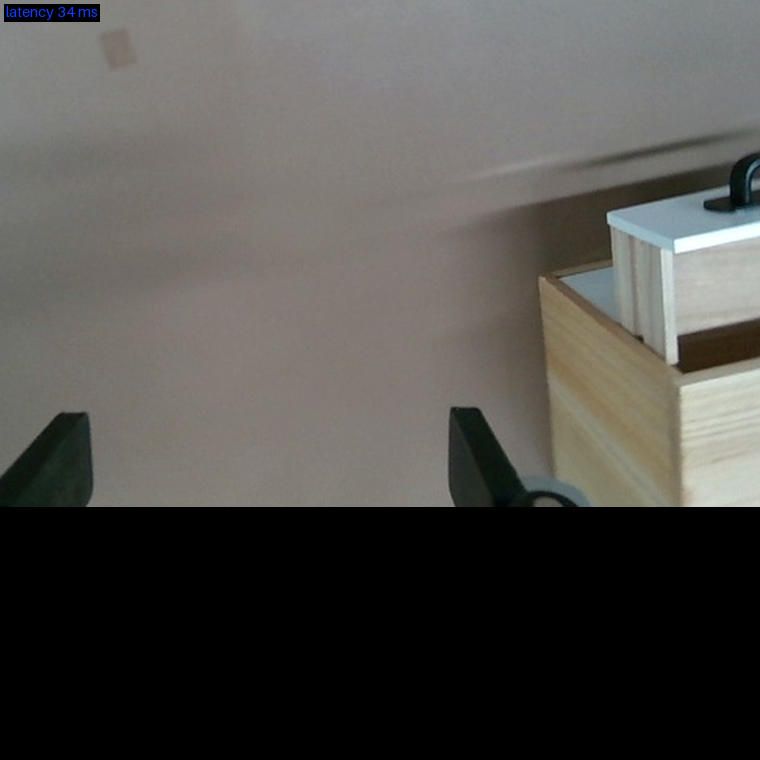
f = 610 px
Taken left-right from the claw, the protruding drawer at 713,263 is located 30.7 cm to the right.
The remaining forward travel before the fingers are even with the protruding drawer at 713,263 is 28.0 cm.
